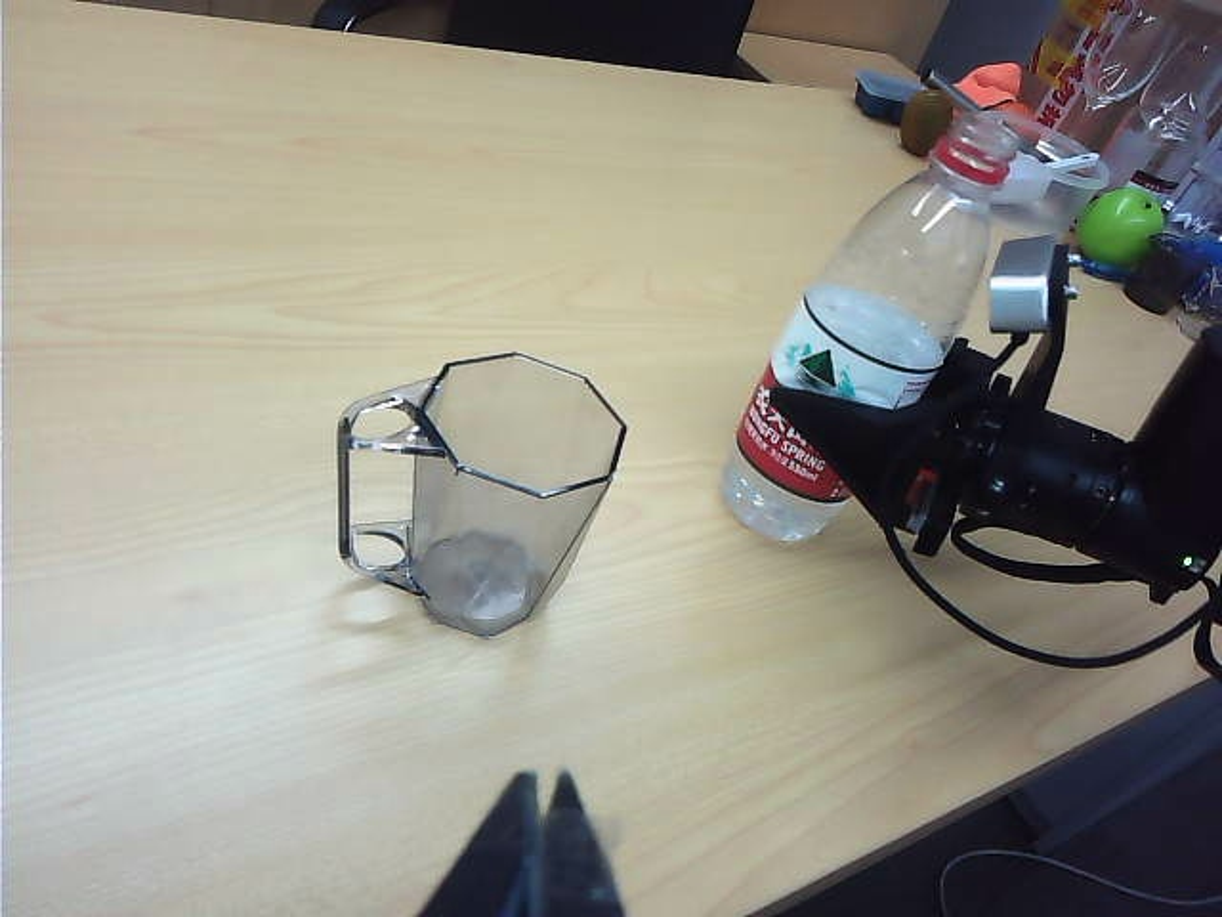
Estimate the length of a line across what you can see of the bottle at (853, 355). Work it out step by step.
True size: about 22.6 cm
Edges: (742, 523), (1005, 129)
Apparent size = sqrt((1005 - 742)^2 + (523 - 129)^2) = 474 px
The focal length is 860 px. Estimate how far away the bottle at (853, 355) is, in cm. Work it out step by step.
Distance = focal length * true size / apparent size = 860 * 22.6 / 474 = 41.0 cm
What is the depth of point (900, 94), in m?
1.069
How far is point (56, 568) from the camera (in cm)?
34.7
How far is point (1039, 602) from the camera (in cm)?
50.9
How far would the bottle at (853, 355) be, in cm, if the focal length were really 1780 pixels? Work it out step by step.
Distance = focal length * true size / apparent size = 1780 * 22.6 / 474 = 84.9 cm
